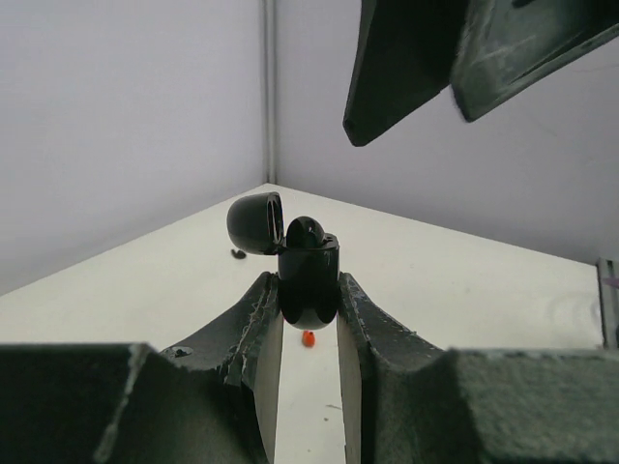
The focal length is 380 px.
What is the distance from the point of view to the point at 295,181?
95.6 cm

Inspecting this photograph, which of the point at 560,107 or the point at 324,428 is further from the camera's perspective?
the point at 560,107

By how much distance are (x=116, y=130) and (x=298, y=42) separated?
43.3cm

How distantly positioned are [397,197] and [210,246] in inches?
16.31

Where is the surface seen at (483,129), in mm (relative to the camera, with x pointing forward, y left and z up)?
(688, -316, 195)

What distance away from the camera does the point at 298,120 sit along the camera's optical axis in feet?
2.913

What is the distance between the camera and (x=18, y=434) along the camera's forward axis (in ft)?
0.098

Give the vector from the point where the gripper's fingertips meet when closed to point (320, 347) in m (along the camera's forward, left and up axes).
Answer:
(0.296, -0.012, -0.113)

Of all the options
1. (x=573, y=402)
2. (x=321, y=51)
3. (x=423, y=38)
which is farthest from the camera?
(x=321, y=51)

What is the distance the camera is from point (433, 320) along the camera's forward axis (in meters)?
0.496

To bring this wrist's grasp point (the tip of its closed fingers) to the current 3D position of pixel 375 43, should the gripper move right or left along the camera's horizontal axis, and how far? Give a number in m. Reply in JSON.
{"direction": "right", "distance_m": 0.029}

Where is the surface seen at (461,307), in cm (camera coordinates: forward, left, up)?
(52.1, -20.9, -9.9)

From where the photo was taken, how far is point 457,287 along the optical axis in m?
0.564

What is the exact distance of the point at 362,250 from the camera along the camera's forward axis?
656 mm

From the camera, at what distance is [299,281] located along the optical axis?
0.384 feet

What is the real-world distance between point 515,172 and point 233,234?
69.9cm

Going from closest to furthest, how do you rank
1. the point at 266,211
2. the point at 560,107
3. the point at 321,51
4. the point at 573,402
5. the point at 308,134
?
the point at 573,402, the point at 266,211, the point at 560,107, the point at 321,51, the point at 308,134

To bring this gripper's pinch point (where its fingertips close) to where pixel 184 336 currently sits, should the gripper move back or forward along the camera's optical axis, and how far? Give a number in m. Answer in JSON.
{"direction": "forward", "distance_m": 0.305}

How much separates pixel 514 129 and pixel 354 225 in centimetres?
33.0

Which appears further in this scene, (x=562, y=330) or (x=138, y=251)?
(x=138, y=251)

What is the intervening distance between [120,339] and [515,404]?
492 millimetres

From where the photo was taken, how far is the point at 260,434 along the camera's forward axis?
0.085 metres

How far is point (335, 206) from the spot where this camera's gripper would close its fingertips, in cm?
69.0

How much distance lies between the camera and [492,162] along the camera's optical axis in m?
0.700

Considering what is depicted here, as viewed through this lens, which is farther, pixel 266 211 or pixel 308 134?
pixel 308 134

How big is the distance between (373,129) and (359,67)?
27 mm

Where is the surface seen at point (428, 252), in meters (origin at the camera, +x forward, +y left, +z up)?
(0.655, -0.206, -0.029)
